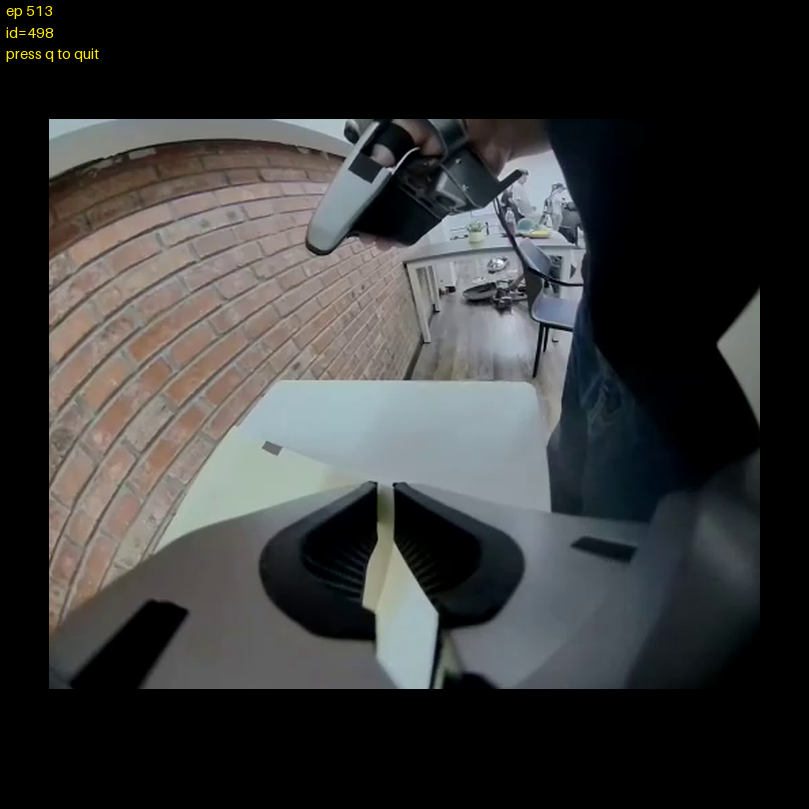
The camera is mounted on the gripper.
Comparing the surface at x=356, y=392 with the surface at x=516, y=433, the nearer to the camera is the surface at x=516, y=433.
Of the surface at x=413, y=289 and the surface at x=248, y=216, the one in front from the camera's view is the surface at x=248, y=216.
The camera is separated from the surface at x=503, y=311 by 195 cm.
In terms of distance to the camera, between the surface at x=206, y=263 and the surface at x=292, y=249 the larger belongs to the surface at x=292, y=249.
